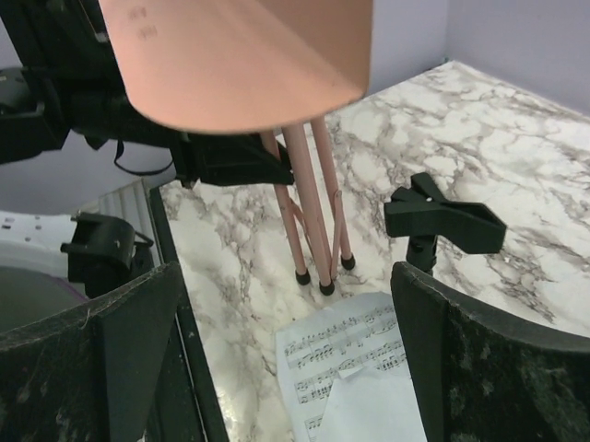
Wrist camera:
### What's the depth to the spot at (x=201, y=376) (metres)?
0.443 metres.

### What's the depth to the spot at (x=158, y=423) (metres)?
0.413 metres.

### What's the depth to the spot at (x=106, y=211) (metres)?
0.691 metres.

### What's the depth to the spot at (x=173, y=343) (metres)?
0.478 metres.

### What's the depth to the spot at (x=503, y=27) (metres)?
0.685 metres.

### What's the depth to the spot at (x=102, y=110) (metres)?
0.306 metres.

